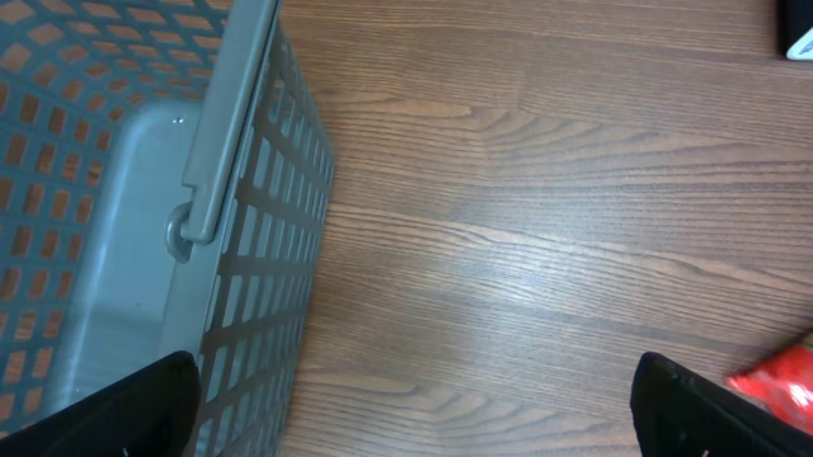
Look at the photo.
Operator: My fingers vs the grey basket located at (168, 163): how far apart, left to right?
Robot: 0.260 metres to the left
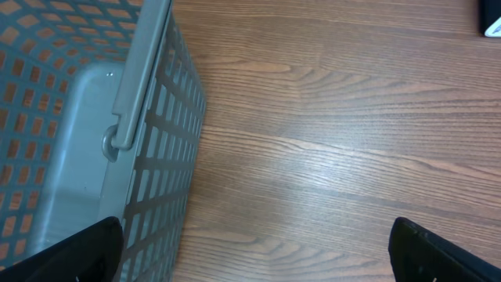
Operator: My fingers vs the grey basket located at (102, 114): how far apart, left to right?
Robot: 0.261 metres to the left
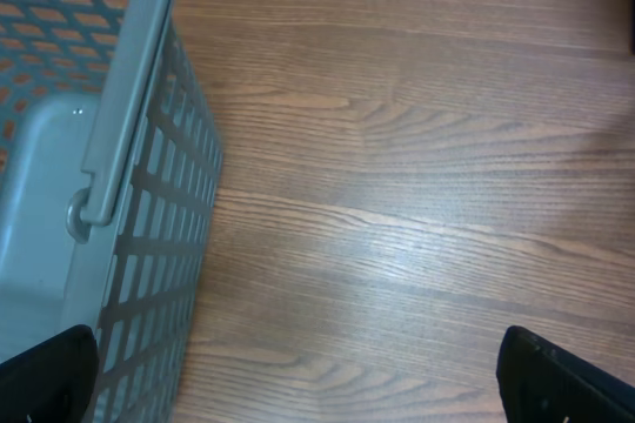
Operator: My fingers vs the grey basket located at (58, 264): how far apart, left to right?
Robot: 0.261 metres to the left
